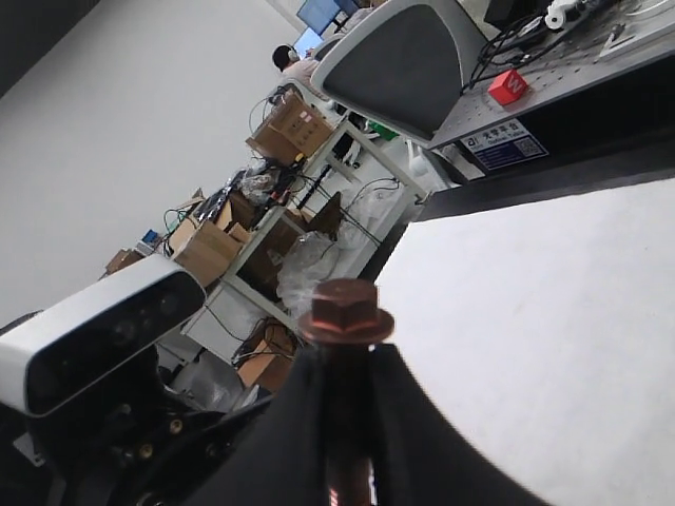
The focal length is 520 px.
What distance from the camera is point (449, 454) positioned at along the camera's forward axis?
76 mm

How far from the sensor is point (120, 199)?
12.605 ft

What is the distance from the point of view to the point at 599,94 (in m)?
0.56

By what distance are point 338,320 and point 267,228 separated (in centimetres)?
227.4

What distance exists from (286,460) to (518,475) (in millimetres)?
345

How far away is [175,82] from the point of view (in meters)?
4.04

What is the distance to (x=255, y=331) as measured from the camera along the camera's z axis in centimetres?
250.6

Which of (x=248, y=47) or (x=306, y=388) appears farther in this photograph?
(x=248, y=47)

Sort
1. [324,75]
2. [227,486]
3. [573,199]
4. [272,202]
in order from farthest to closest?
[272,202], [324,75], [573,199], [227,486]

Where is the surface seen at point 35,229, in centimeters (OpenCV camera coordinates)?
(-213.4, -1.2, 364.0)

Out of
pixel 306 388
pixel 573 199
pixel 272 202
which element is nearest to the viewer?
pixel 306 388

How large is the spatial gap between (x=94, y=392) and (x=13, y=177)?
159.23 inches

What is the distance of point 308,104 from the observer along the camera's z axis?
257.5 cm

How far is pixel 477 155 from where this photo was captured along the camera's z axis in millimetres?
759

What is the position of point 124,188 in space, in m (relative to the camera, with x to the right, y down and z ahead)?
(-1.606, -0.317, 3.857)

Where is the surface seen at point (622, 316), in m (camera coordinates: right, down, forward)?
(0.210, 0.064, 0.391)

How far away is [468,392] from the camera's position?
46.1 centimetres

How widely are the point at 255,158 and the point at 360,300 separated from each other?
2.58 metres

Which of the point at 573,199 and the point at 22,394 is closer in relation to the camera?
the point at 22,394

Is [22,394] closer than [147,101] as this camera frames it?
Yes

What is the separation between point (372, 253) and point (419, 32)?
1540 millimetres

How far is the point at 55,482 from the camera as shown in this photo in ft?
0.69

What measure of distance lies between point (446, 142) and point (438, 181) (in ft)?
2.35
